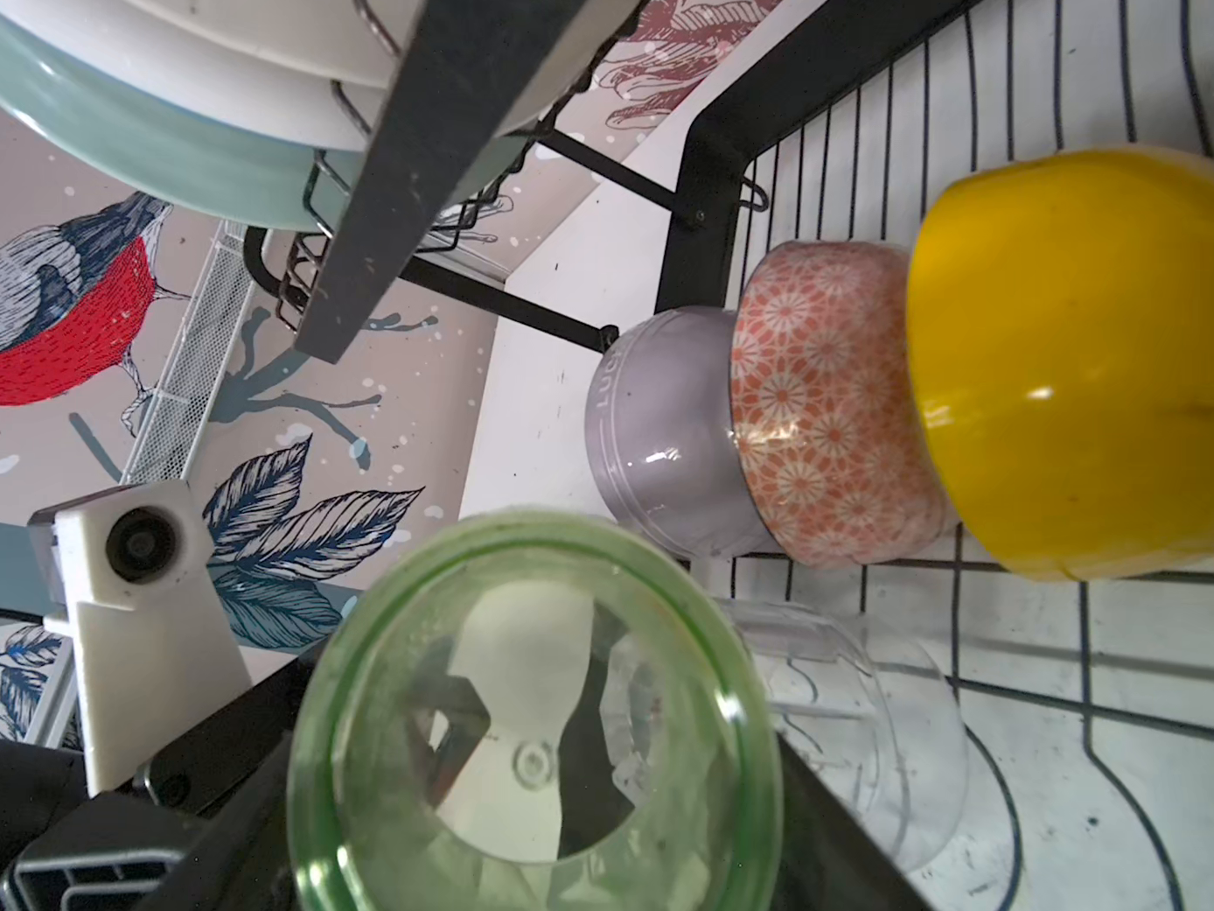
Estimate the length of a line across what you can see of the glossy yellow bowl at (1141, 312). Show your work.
Physical size ~ 9.1 cm
Edge pixels: (1130, 148), (1162, 567)
Size in pixels = sqrt((1162 - 1130)**2 + (567 - 148)**2) = 420 px
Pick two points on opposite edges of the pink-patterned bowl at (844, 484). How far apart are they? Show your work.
Physical size ~ 10.2 cm
Edge pixels: (803, 242), (860, 563)
Size in pixels = sqrt((860 - 803)**2 + (563 - 242)**2) = 326 px
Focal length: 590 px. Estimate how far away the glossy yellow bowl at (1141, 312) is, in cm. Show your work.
Depth = focal length * physical size / size in pixels = 590 * 9.1 / 420 = 12.8 cm
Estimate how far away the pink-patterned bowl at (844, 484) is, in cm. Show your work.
Depth = focal length * physical size / size in pixels = 590 * 10.2 / 326 = 18.5 cm
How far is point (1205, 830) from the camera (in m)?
0.157
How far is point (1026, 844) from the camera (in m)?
0.188
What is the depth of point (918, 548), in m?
0.193
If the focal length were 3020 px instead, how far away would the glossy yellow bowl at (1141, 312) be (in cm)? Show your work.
Depth = focal length * physical size / size in pixels = 3020 * 9.1 / 420 = 65.4 cm
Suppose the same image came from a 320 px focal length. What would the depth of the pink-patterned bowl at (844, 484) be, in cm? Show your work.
Depth = focal length * physical size / size in pixels = 320 * 10.2 / 326 = 10.0 cm
